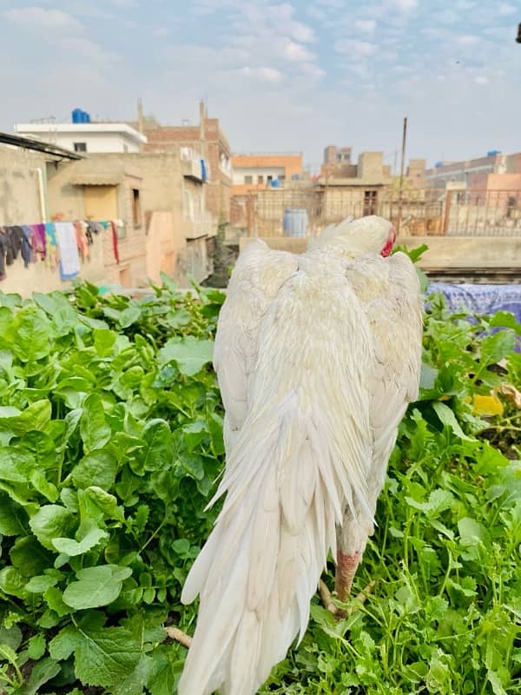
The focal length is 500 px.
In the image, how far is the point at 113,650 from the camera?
4.59 feet

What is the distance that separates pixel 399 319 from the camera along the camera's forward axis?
1.61 meters

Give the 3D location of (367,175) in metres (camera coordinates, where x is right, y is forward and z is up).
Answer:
(3.68, 17.30, 5.89)

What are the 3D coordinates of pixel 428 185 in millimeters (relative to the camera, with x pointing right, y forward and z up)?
(11870, 35594, 11441)

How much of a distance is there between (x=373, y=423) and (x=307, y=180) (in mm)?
35135

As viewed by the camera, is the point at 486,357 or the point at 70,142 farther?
the point at 70,142

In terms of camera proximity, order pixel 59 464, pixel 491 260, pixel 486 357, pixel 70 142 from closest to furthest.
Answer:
pixel 59 464 → pixel 486 357 → pixel 491 260 → pixel 70 142

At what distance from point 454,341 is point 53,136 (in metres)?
22.6

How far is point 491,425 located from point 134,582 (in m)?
1.88

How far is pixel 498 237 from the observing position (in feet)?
31.9

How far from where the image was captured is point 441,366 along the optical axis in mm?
2496

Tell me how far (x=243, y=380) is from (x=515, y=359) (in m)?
1.85

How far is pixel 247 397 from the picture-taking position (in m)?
1.48

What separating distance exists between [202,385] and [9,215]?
9.01m

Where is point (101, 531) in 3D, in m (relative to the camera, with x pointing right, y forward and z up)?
(-0.45, 1.43, -0.52)

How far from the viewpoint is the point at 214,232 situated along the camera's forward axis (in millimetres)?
28953

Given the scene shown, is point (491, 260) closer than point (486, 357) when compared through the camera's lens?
No

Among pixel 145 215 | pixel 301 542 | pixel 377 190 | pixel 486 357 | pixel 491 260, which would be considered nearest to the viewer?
pixel 301 542

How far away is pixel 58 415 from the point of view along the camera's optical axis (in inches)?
79.4

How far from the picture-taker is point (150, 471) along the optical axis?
179cm

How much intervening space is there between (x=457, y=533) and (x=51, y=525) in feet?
4.59

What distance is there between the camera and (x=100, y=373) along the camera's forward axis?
2.27 meters

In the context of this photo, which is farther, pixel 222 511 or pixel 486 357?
pixel 486 357
